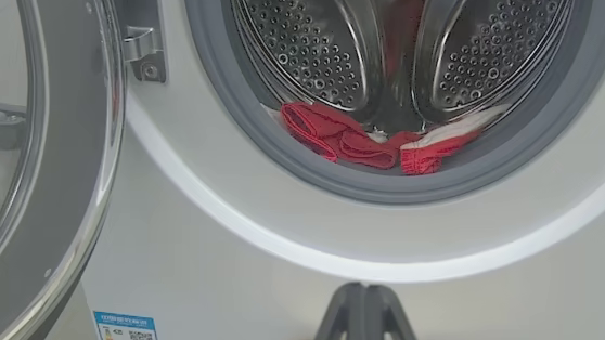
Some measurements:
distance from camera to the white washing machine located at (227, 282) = 52 cm.
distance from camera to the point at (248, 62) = 47 cm.
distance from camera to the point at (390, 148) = 50 cm.
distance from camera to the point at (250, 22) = 46 cm.
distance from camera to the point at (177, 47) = 46 cm.
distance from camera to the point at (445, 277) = 49 cm.
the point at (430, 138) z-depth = 50 cm.
